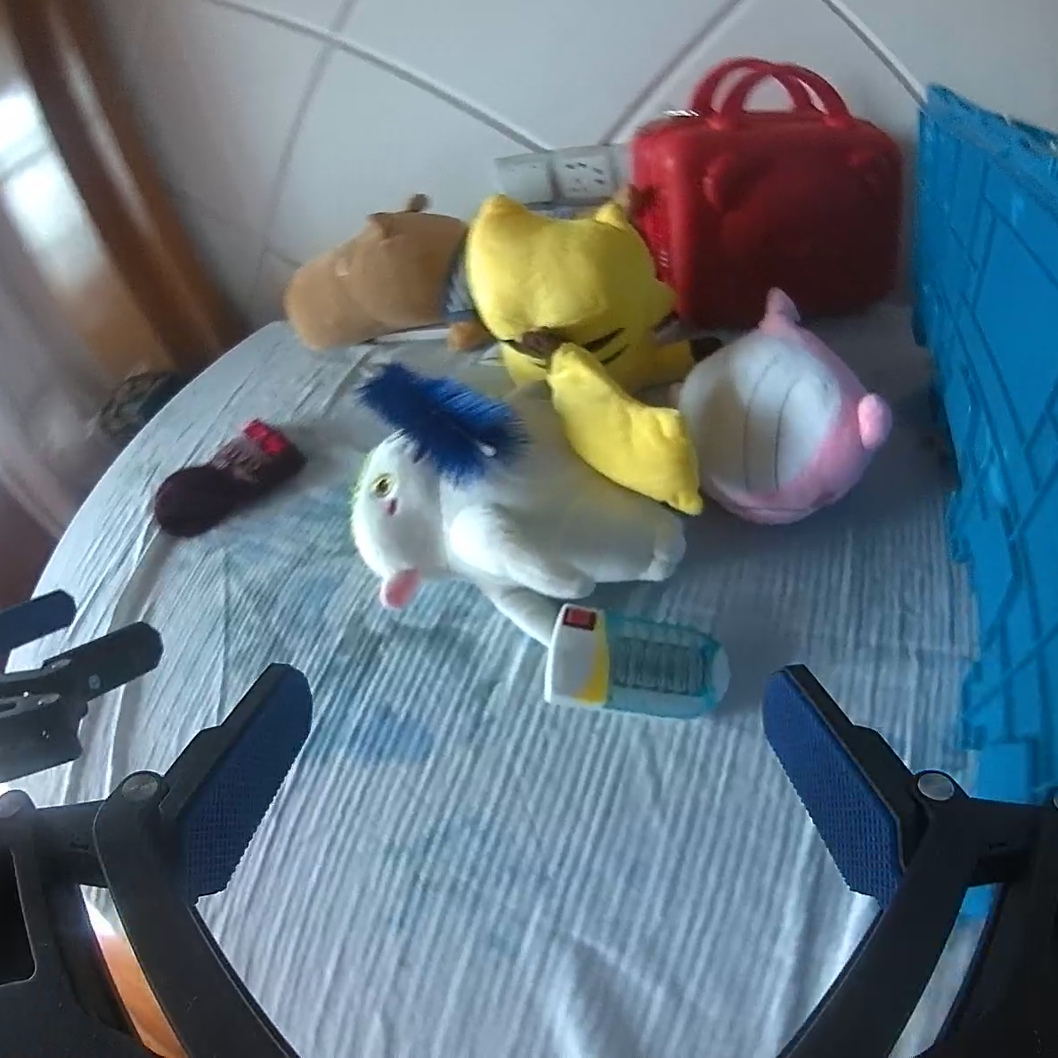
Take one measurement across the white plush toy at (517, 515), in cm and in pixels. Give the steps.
True size ≈ 16.2 cm
Opposite edges: (505, 615), (533, 386)
Size in the image = √((533 − 505)² + (615 − 386)²) = 231 px
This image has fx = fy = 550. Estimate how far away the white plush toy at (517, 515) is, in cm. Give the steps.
Distance = focal length × true size / size in the image = 550 × 16.2 / 231 = 38.6 cm
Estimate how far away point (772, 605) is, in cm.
36.2
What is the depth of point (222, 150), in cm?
69.3
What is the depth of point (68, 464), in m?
1.200
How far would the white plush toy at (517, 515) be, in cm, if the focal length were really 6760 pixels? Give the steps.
Distance = focal length × true size / size in the image = 6760 × 16.2 / 231 = 474.1 cm
